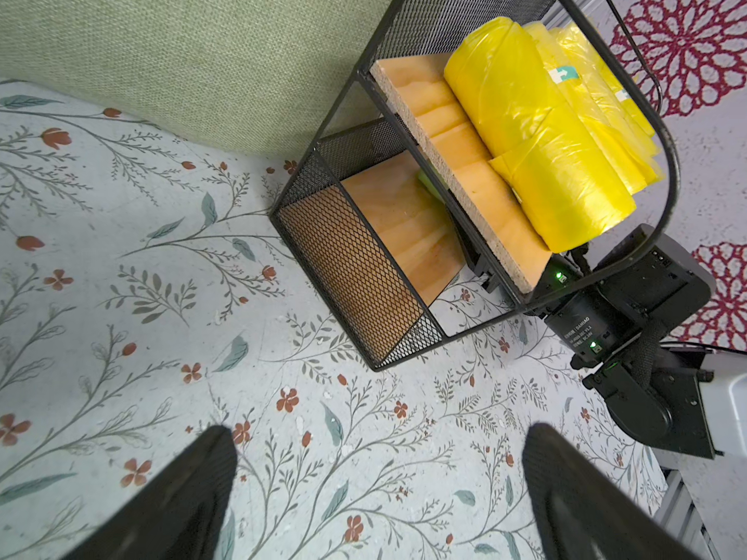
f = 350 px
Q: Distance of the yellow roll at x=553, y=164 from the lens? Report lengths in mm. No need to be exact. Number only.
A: 196
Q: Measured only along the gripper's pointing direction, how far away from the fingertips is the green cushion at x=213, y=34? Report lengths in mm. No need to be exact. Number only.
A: 161
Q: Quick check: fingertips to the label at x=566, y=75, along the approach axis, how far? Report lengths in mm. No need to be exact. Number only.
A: 201
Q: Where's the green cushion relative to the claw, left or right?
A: left
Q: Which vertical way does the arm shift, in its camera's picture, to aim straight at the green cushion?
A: up
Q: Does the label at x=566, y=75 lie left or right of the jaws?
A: right
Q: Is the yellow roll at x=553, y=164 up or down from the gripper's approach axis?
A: up
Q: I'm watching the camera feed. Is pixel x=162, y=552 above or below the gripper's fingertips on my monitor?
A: below
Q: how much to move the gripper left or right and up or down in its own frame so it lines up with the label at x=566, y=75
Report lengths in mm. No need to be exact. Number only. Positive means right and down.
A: (123, -78)
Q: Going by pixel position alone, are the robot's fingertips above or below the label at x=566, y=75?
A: below
